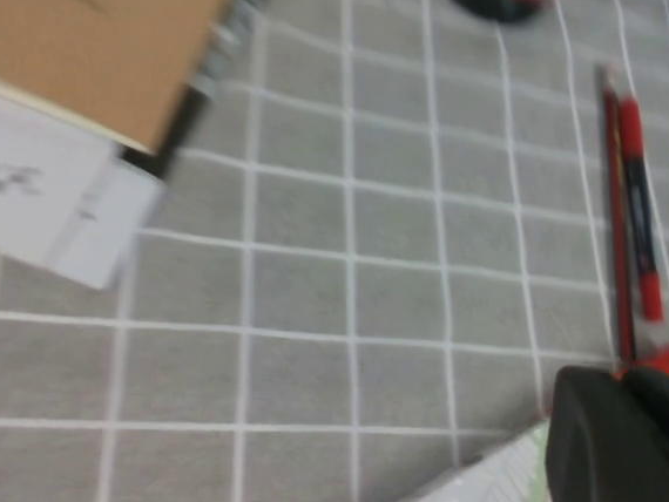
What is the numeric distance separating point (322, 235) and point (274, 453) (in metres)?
0.097

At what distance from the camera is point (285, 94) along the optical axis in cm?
33.7

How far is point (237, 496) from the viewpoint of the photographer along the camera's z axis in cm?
26.4

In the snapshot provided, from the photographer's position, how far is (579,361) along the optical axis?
0.347m

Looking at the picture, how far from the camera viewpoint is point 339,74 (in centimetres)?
35.4

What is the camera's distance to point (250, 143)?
0.320 metres

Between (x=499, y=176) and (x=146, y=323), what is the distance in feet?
0.646

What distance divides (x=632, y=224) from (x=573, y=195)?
0.123ft

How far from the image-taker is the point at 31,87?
27.5 cm

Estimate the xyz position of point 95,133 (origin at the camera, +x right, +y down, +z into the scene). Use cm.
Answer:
(-9.5, -4.7, 28.6)

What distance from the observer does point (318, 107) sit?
1.121 feet

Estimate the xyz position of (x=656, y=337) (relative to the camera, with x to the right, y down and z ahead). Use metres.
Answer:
(0.168, 0.045, 0.372)

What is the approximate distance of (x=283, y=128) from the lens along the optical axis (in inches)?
12.97

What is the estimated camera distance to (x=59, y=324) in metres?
0.261

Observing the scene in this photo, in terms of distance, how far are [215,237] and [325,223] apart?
5.2cm

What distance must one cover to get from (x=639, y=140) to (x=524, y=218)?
0.328ft

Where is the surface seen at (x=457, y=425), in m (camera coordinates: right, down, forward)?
(0.054, 0.076, 0.309)

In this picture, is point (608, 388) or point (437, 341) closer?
point (608, 388)

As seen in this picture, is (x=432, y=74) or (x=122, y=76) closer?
(x=122, y=76)

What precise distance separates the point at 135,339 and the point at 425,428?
0.126 metres

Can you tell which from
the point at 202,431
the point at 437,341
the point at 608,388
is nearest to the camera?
the point at 608,388

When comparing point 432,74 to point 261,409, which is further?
point 432,74

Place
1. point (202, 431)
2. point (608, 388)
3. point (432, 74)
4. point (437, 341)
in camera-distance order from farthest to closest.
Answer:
point (432, 74), point (437, 341), point (202, 431), point (608, 388)
